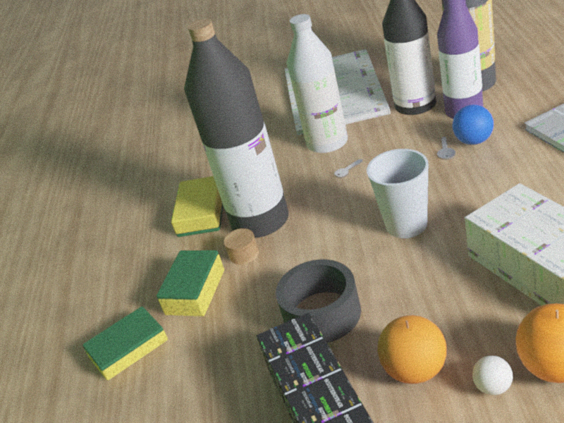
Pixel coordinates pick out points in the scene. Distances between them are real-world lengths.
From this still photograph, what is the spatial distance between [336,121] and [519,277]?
1.390 ft

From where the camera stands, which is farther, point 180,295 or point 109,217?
point 109,217

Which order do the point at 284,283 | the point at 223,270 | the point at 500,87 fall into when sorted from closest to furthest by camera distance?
the point at 284,283
the point at 223,270
the point at 500,87

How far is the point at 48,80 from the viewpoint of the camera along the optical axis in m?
1.688

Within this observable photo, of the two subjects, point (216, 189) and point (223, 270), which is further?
point (216, 189)

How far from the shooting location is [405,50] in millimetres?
1174

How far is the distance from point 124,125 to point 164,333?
1.963ft

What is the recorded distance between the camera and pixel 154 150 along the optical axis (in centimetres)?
134.2

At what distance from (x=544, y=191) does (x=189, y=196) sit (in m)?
0.508

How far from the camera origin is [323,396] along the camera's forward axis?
757 mm

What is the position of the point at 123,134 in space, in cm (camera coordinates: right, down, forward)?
(-29.4, -14.3, 141.4)

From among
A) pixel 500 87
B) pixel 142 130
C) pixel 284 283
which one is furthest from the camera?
pixel 142 130

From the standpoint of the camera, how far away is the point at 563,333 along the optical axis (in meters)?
0.744

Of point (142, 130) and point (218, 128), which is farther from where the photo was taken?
point (142, 130)

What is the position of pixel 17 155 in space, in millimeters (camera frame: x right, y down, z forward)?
(-500, -106, 1441)

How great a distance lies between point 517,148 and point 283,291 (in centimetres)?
43.9

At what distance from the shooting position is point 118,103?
4.980 ft

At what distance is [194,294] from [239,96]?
10.08 inches

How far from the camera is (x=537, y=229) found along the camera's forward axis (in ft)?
2.876

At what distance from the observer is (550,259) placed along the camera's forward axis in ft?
2.741

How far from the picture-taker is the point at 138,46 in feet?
5.658

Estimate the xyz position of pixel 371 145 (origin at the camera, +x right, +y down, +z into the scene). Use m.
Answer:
(0.142, -0.104, 1.203)

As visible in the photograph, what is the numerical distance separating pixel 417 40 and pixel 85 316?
0.638 metres
